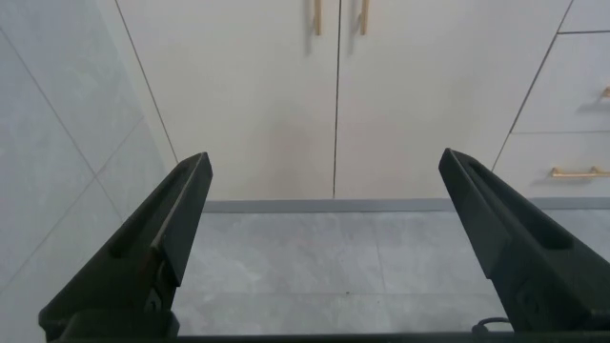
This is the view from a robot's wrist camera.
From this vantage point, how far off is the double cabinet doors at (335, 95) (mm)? Roughly 678 mm
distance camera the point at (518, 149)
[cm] Roughly 75.9 cm
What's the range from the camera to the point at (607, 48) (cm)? Roughly 60.1 cm
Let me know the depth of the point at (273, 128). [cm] Roughly 73.7 cm
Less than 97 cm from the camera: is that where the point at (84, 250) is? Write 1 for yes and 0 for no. 1
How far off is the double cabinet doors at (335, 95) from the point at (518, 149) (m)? Roughly 0.481 m
